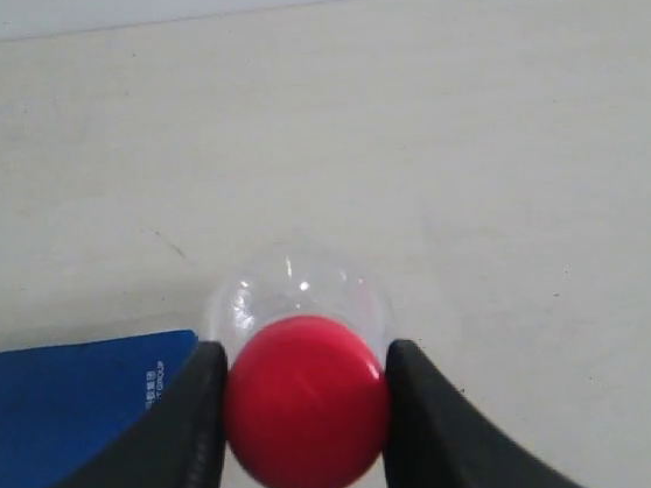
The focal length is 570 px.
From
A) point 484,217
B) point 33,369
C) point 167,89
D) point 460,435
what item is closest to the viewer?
point 460,435

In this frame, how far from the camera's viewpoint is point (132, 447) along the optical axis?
0.08 metres

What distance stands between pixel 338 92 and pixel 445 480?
0.38 metres

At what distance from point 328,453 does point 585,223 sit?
31.4 cm

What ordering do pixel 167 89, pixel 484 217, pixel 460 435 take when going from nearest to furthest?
1. pixel 460 435
2. pixel 484 217
3. pixel 167 89

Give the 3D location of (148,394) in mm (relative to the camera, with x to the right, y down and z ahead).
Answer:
(-94, 80, 308)

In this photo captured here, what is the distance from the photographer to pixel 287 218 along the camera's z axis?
1.210 feet

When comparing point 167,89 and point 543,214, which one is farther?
point 167,89

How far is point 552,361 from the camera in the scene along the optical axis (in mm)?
322

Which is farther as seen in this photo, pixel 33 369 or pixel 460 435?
pixel 33 369

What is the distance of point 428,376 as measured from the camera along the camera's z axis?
99 mm

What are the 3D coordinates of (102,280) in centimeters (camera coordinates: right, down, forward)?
(-13.7, 2.2, 35.0)

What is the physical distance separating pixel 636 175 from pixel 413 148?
14.3cm

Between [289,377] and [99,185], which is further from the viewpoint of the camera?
[99,185]

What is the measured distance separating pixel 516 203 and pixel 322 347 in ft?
0.98

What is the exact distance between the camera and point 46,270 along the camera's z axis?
354mm

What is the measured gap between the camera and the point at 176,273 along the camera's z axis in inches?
13.84

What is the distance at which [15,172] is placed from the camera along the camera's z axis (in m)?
0.39

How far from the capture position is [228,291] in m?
0.34

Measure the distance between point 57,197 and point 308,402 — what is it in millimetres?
337

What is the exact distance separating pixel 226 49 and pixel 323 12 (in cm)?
8.5

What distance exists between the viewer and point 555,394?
12.34 inches

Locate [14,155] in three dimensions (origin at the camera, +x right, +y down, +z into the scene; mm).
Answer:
(-217, -62, 398)
